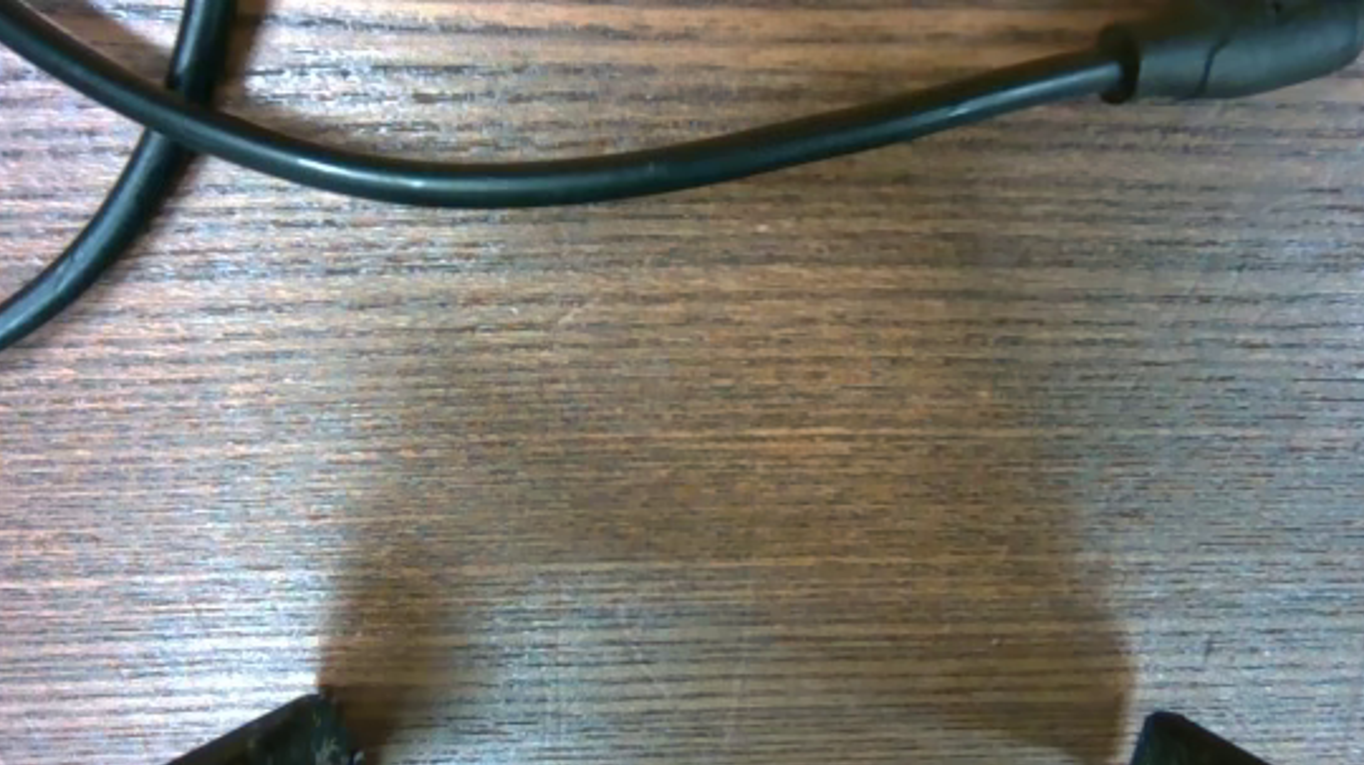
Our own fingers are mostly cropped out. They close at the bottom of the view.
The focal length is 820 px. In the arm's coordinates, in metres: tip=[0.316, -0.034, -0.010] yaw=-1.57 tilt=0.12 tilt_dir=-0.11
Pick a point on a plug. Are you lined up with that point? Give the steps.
Plug: pixel (1218, 49)
Spot straight below the gripper: (743, 726)
Offset right in the picture ≈ 0.040 m
Offset up in the picture ≈ 0.073 m
Picture right, in the arm's axes = (cos(yaw), sin(yaw)) = (cos(-1.57), sin(-1.57)) = (0.001, -1.000)
Picture up, in the arm's axes = (-sin(yaw), cos(yaw)) = (1.000, 0.001)
Move = offset right * picture right + offset up * picture up = 0.040 * (0.001, -1.000) + 0.073 * (1.000, 0.001) = (0.073, -0.040) m
New position = tip + move = (0.316, -0.034) + (0.073, -0.040) = (0.389, -0.074) m
Length of the move = sqrt(0.073^2 + (-0.040)^2) = 0.083 m
Lined up (within 0.02 m)? 0.083 >= 0.02, so no
